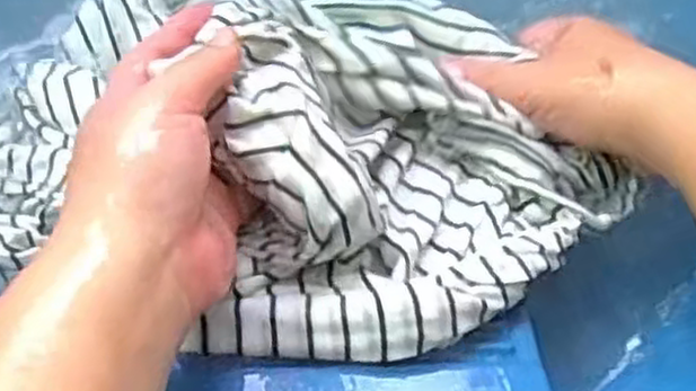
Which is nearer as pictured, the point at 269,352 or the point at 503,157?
the point at 269,352

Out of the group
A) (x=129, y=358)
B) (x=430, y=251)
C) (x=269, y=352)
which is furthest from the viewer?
(x=430, y=251)

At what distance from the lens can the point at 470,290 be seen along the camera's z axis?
1.123ft

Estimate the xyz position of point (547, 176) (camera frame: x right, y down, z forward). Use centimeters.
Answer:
(8.8, -0.9, 39.1)

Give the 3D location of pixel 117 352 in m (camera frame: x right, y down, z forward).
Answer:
(-0.069, 0.047, 0.255)

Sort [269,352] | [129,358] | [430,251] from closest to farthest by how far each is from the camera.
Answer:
[129,358] → [269,352] → [430,251]

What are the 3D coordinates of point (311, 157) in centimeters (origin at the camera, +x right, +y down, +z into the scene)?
(-1.3, -1.4, 31.6)

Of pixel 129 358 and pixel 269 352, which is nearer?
pixel 129 358

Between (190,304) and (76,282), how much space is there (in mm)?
42

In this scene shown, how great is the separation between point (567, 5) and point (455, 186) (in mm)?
115

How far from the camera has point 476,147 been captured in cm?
39.5

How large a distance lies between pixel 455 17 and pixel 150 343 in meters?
0.24

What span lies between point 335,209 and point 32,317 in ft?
0.39

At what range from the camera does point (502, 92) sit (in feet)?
1.33

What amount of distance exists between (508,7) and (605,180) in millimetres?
101

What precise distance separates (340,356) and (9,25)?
225 mm

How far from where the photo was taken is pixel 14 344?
24.4cm

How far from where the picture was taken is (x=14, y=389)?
0.774 feet

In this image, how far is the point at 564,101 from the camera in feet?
1.26

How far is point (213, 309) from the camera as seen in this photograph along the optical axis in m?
0.34

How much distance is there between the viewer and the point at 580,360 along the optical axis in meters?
0.41

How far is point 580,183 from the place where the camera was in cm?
40.6
